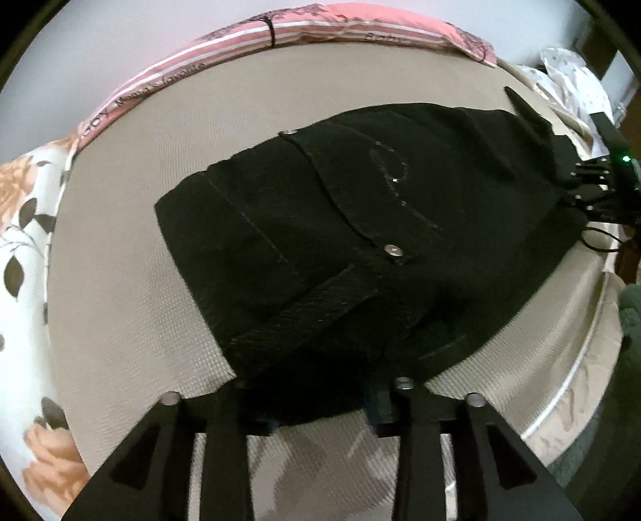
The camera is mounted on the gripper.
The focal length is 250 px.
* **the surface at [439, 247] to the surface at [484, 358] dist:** 9.5 centimetres
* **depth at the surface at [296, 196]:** 12.8 centimetres
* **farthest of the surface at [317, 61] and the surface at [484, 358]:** The surface at [317, 61]
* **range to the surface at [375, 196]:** 13.6 centimetres
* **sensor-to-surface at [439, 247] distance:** 14.1 centimetres
